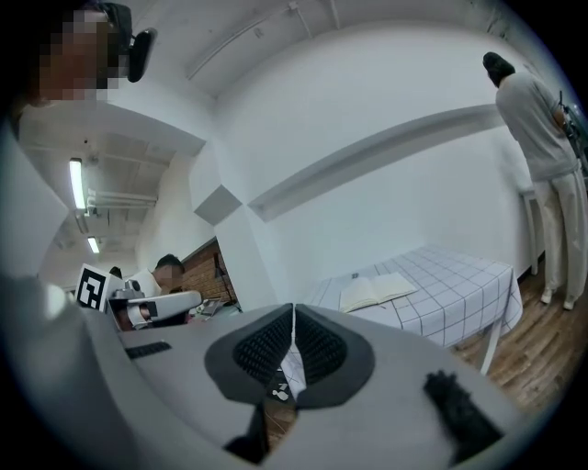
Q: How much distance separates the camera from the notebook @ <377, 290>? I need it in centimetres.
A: 46.1cm
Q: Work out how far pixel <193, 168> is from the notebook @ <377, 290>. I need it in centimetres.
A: 148.9cm
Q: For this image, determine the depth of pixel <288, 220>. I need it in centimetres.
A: 100.8cm
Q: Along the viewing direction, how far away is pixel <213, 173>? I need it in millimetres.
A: 837mm
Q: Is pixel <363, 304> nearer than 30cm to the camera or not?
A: no
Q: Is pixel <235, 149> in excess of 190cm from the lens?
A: no
